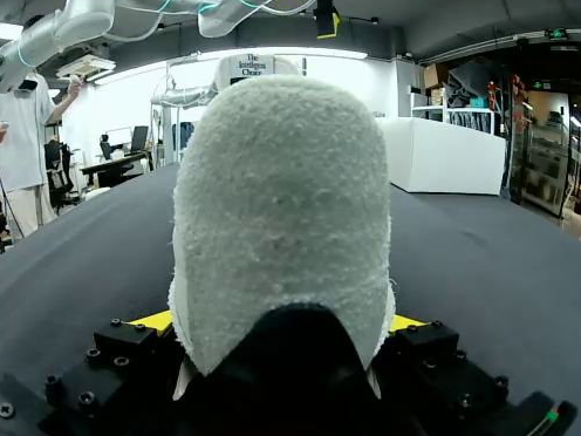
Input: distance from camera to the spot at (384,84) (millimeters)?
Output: 4183 millimeters
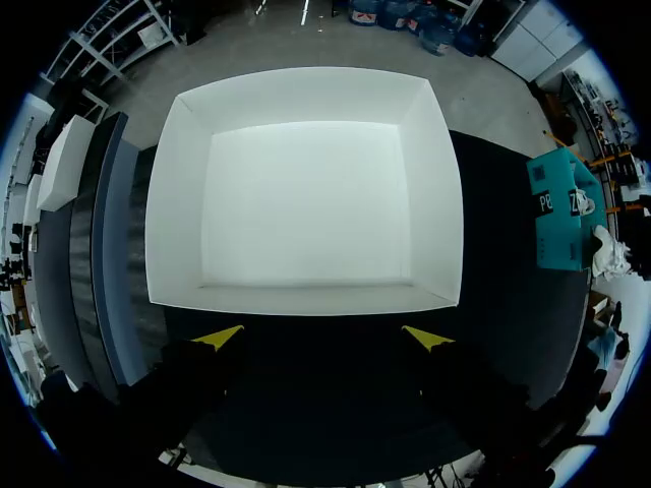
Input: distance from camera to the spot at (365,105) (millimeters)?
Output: 298 millimeters
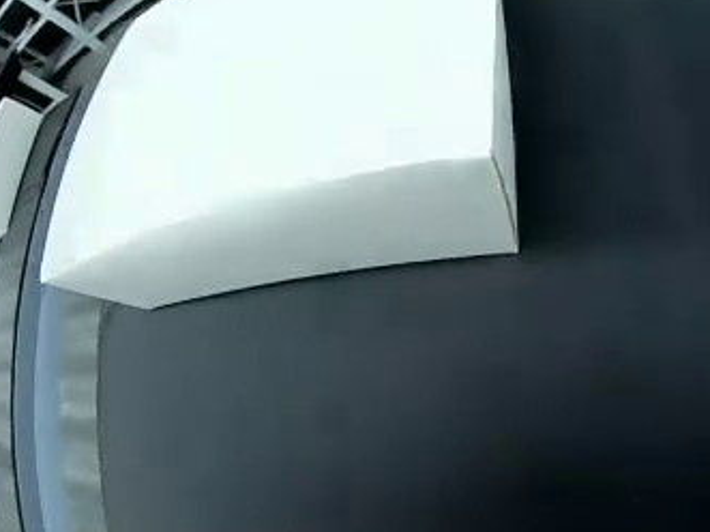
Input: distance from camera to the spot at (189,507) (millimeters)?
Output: 371 millimeters
